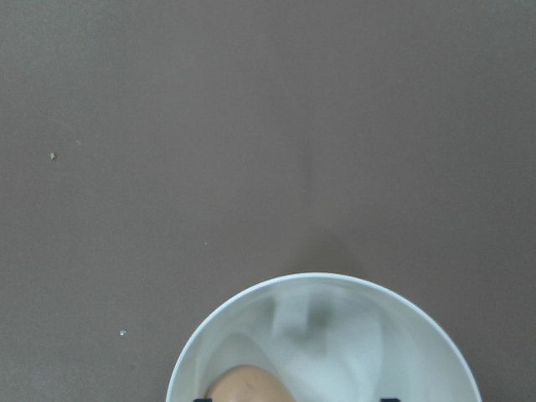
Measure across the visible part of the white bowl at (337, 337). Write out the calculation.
True size ≈ 9.6 cm
Edges: (191, 337), (448, 337)
Size in pixels = 448 - 191 = 257 px
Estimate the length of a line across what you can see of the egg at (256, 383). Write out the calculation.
True size ≈ 3.0 cm
Edges: (213, 383), (282, 383)
Size in pixels = 282 - 213 = 69 px
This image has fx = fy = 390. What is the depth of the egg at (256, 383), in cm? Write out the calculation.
Distance from the camera = focal length * true size / size in pixels = 390 * 3.0 / 69 = 17.0 cm
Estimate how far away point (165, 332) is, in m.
0.20
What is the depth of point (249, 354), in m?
0.18
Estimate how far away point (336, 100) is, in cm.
19.1
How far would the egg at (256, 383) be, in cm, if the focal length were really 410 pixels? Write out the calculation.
Distance from the camera = focal length * true size / size in pixels = 410 * 3.0 / 69 = 17.8 cm
